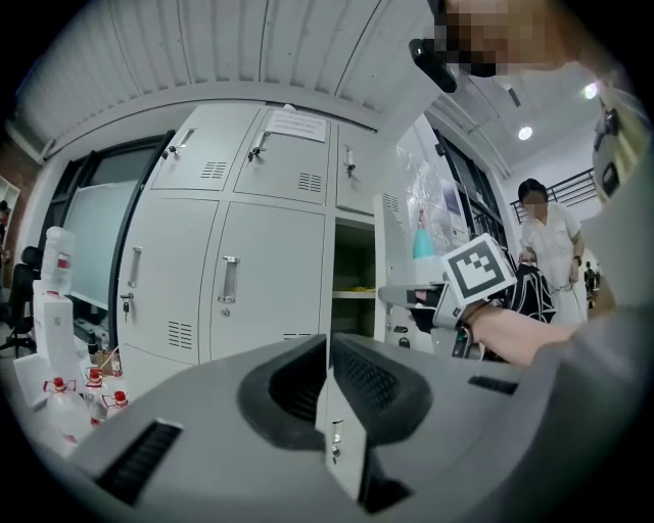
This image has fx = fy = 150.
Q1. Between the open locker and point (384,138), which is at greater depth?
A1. point (384,138)

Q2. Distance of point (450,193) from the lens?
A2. 157.2 cm

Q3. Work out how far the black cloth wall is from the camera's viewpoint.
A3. not in this picture

